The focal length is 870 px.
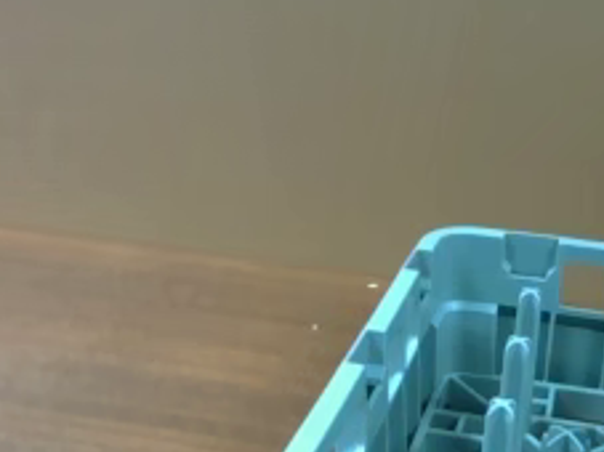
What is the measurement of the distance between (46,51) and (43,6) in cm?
3.2

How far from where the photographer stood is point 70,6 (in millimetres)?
675

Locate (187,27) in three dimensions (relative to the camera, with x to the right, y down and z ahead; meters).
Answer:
(-0.074, -0.136, 0.648)

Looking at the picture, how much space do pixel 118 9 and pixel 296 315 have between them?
251 millimetres

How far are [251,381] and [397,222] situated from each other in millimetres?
182

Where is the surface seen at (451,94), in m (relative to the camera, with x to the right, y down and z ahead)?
(0.103, -0.089, 0.591)

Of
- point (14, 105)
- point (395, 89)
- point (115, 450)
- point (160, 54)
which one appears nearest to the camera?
point (115, 450)

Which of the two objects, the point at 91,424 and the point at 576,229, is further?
the point at 576,229

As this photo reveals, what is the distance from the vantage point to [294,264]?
67.8cm

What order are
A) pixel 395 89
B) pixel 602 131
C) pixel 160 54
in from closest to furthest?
pixel 602 131 < pixel 395 89 < pixel 160 54

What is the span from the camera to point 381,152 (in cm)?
62.3

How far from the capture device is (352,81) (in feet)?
2.01

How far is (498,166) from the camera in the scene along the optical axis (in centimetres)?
59.3

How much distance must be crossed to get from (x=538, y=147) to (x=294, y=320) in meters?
0.20

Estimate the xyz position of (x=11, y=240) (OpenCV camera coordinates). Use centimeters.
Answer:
(-21.8, 1.4, 73.2)

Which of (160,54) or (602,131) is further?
(160,54)

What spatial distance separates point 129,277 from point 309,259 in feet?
0.43

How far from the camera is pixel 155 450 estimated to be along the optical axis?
1.487 feet

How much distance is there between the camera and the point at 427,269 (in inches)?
16.81

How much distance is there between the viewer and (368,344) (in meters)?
0.34

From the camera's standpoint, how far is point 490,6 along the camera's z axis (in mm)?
563

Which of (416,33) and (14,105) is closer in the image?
(416,33)
